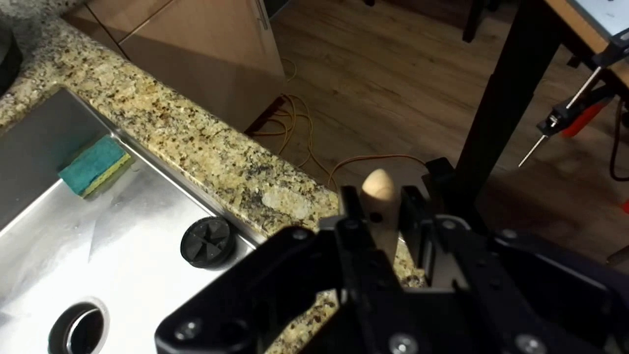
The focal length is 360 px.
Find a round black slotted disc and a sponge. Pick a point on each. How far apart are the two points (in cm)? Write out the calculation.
Round black slotted disc: at (208, 241), depth: about 56.8 cm
Sponge: at (103, 156), depth: about 67.9 cm
Offset across the image: about 27.0 cm
Depth offset = 67.9 - 56.8 = 11.1 cm
Distance = sqrt(offset across the image^2 + depth offset^2) = sqrt(27.0^2 + 11.1^2) = 29.2 cm
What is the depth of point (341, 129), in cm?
151.4
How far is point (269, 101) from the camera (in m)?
1.501
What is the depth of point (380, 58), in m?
1.665
